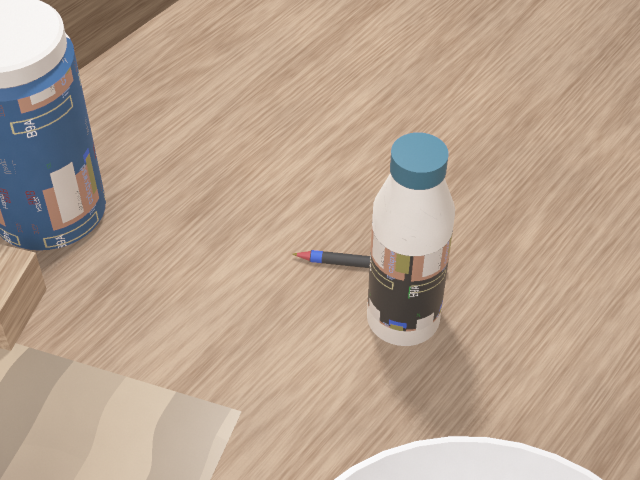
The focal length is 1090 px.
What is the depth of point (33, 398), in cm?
63.4
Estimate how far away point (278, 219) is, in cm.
72.7
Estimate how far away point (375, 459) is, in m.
0.525
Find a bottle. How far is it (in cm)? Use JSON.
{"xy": [410, 242], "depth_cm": 58.8}
